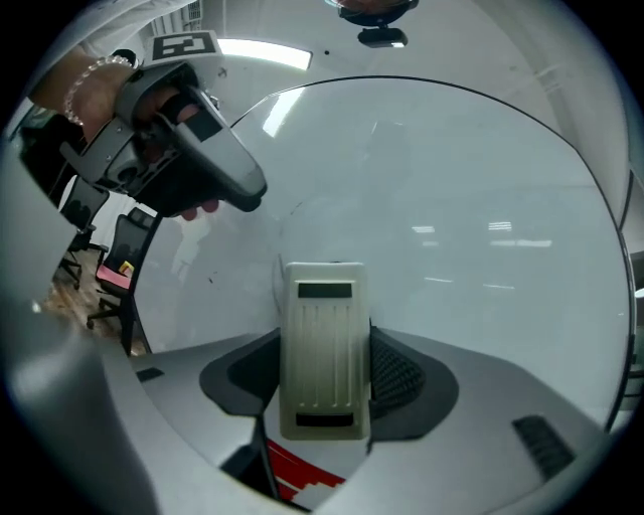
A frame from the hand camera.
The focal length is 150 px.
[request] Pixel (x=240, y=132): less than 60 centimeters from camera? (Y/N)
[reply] Y
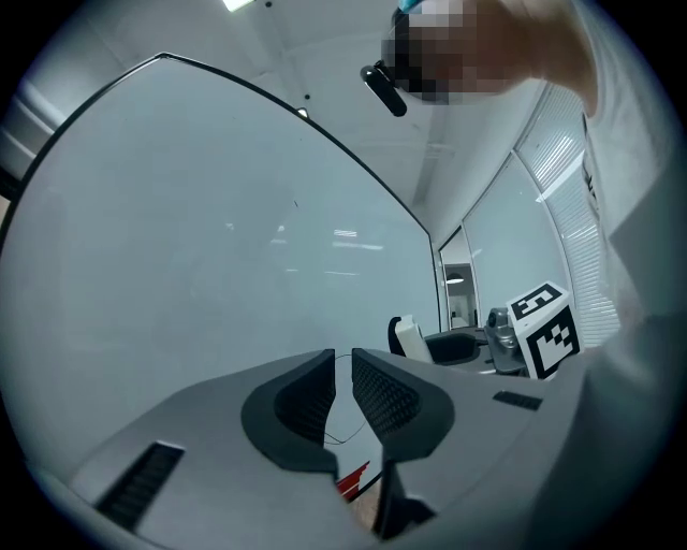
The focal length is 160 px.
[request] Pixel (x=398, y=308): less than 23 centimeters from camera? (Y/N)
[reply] N
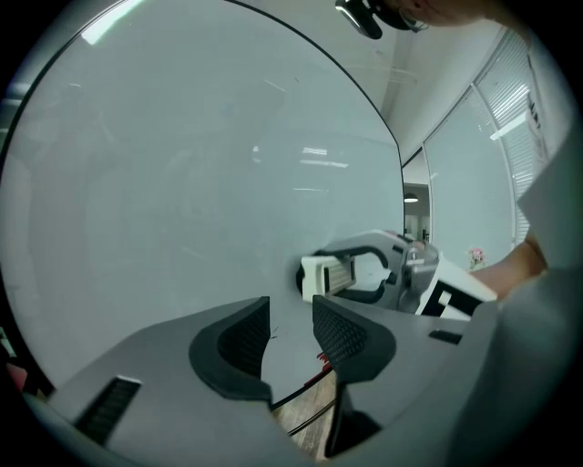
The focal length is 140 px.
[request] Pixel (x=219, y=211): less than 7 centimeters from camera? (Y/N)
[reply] N
